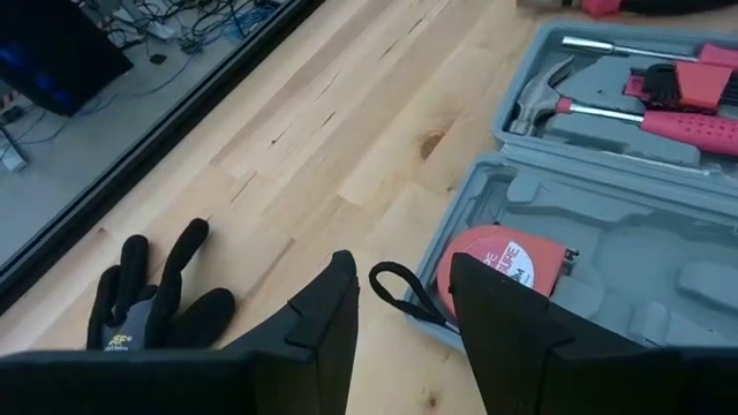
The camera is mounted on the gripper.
> Where along the depth axis is the hammer at (542, 102), counting from the camera? Roughly is fine. Tell me briefly.
I'd say 26cm.
> Compute the norm of the vector from the surface at (159, 142) to the surface at (174, 27). Roughly is fine. Tell me briefly.
It's about 243cm.
> Can you measure the surface at (519, 200) to the hammer at (542, 102)? Roughly is fine. Tell me briefly.
Approximately 8cm.
> Estimate how far from the lens the surface at (174, 27) is. Roughly is fine. Tell me briefly.
It's 229cm away.
> At what distance from the camera does the surface at (626, 165) appear? Roughly is fine. Tell me briefly.
22cm.
> Compare the surface at (281, 54) with the surface at (634, 227): which one is closer to the camera? Tell me briefly.
the surface at (634, 227)
> For this image, determine the depth of the surface at (519, 200). Roughly is fine. Tell me briefly.
Its depth is about 23cm.
